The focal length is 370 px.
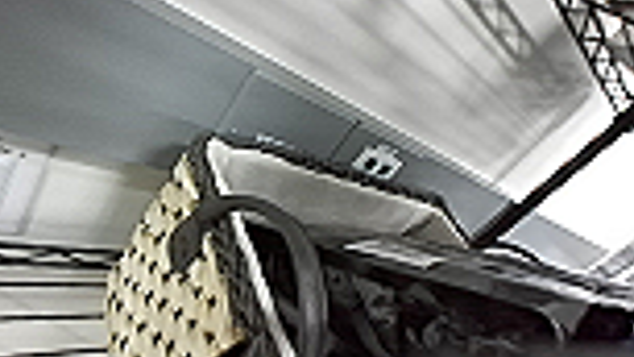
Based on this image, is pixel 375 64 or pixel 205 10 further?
pixel 375 64

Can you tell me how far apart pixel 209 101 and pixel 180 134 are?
0.039m

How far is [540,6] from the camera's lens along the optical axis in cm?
45.0

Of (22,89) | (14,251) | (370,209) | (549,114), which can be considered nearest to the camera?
(22,89)

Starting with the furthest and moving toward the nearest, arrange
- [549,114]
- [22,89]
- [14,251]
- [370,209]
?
[549,114] → [370,209] → [14,251] → [22,89]

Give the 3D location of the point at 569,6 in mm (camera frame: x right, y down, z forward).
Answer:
(270, -184, 407)

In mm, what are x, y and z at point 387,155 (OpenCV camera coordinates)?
(82, -26, 437)

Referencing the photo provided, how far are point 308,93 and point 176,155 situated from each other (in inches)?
5.16

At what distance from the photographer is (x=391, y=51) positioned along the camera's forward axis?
0.404 meters

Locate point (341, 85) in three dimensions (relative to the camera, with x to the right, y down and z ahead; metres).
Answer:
(0.027, -0.100, 0.405)

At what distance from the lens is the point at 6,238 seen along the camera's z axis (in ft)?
1.154

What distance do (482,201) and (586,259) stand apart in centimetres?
84.6

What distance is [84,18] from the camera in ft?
0.767

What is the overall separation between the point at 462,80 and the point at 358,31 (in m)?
0.181

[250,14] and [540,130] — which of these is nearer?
[250,14]

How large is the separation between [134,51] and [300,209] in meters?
0.211

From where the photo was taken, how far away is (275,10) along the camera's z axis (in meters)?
0.322

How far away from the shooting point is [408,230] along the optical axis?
49.9 cm

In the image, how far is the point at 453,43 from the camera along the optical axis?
0.433 m

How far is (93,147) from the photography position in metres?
0.289

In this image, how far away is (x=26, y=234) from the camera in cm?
36.0

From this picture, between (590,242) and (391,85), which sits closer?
(391,85)

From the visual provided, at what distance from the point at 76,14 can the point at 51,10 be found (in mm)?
13
